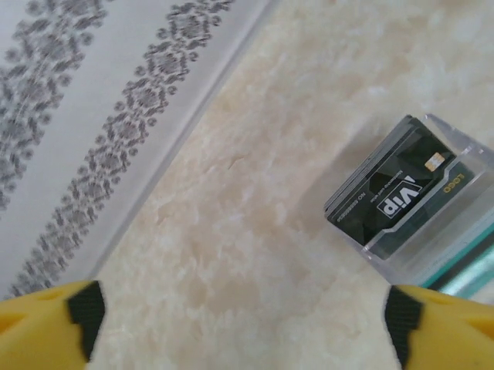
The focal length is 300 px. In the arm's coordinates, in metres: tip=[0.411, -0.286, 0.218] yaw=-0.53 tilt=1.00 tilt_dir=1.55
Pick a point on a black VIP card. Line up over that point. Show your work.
Black VIP card: pixel (387, 188)
Where the gripper would land: (394, 302)
Error right in the image ≈ 0.022 m, after correcting for the viewing angle (in raw pixels, the point is left of the landing spot)
Error up in the image ≈ 0.073 m
Image right, in the arm's axes = (cos(yaw), sin(yaw)) = (cos(-0.53), sin(-0.53)) = (0.863, -0.506)
Image up, in the arm's axes = (-sin(yaw), cos(yaw)) = (0.506, 0.863)
Move = error right × image right + error up × image up = 0.022 × (0.863, -0.506) + 0.073 × (0.506, 0.863) = (0.056, 0.052) m
New position = tip + move = (0.411, -0.286) + (0.056, 0.052) = (0.467, -0.234) m
Distance to move = √(0.056² + 0.052²) = 0.076 m
Lined up before the move (within 0.02 m)? 0.076 ≥ 0.02, so no
